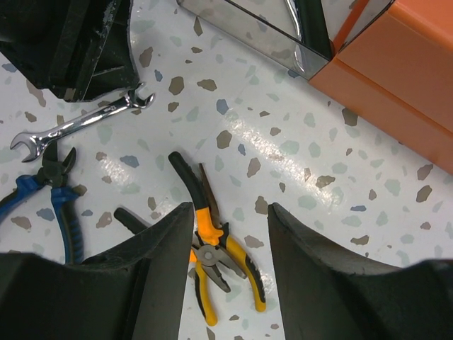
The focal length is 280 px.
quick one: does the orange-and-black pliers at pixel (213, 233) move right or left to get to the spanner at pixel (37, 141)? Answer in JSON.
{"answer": "left"}

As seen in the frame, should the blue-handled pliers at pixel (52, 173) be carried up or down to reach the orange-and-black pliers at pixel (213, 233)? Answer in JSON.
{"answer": "down"}

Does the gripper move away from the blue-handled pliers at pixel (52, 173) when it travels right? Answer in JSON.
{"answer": true}

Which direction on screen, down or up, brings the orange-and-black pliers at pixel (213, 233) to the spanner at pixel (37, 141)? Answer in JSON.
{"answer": "up"}

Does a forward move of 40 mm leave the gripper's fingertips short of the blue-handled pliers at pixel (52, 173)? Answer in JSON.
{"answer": true}

